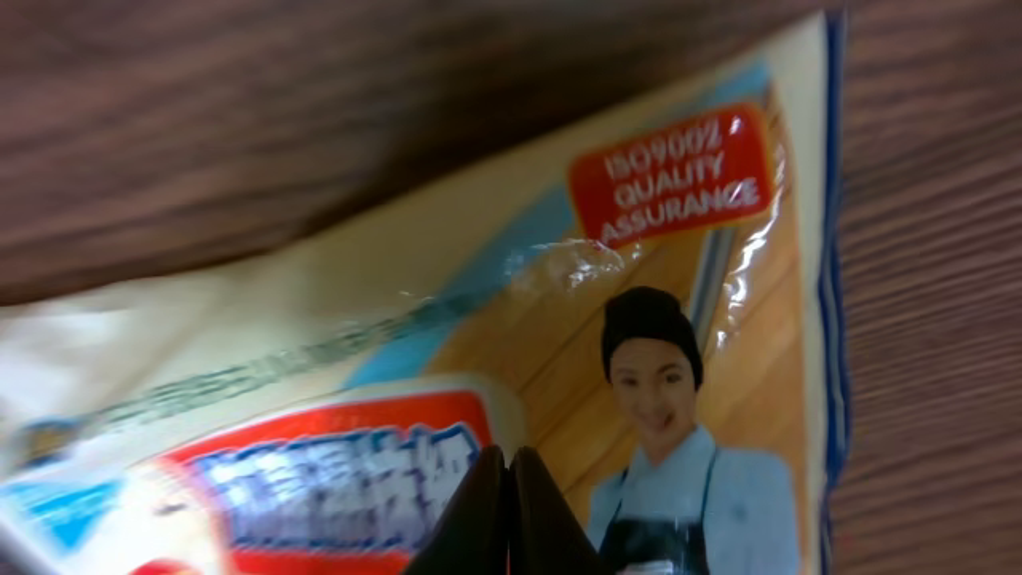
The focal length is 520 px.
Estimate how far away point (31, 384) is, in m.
0.13
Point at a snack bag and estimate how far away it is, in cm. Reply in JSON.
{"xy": [577, 309], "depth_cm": 11.6}
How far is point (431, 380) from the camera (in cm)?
12.3
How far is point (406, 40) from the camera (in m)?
0.11
